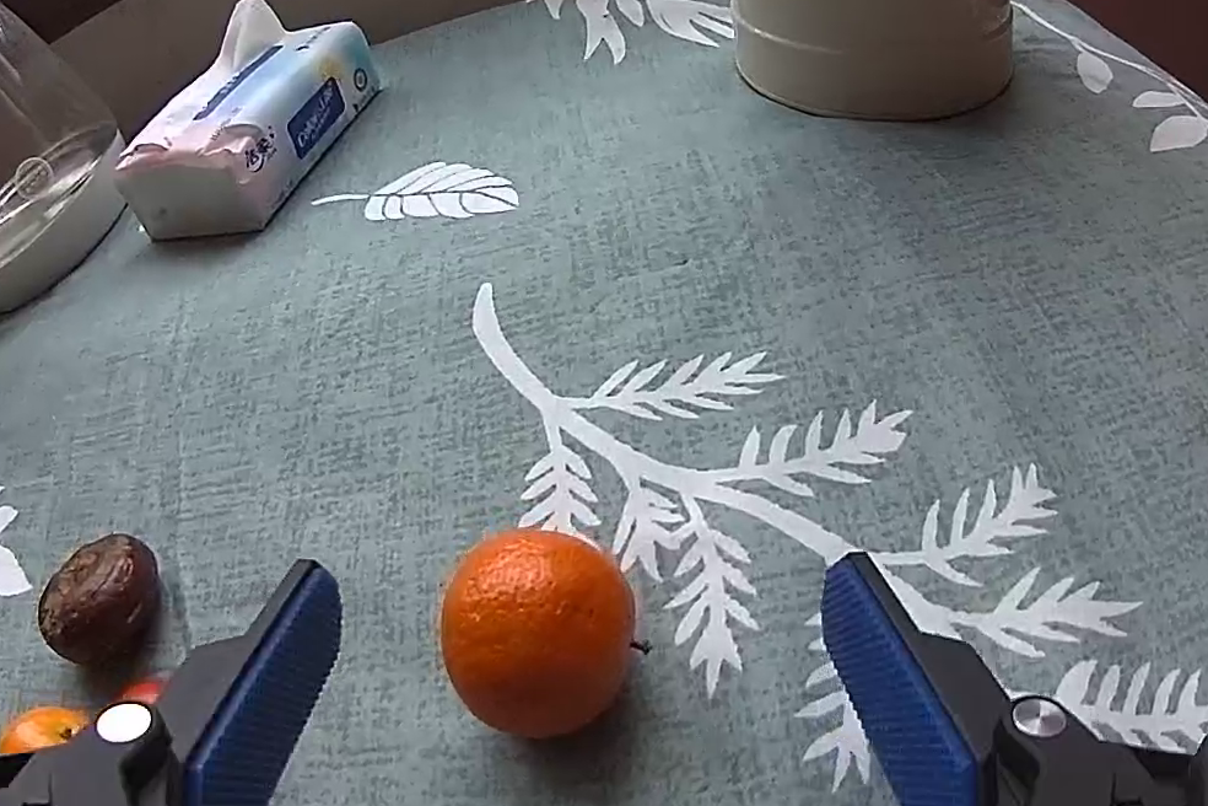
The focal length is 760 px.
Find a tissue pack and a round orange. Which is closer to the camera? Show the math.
Tissue pack: at (222, 155), depth ≈ 29.4 cm
Round orange: at (537, 621), depth ≈ 12.2 cm
Comparison: 12.2 < 29.4
Answer: round orange
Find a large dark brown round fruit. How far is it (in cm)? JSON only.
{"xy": [93, 610], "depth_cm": 16.1}
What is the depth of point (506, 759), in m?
0.137
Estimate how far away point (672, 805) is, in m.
0.123
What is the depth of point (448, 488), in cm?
19.0
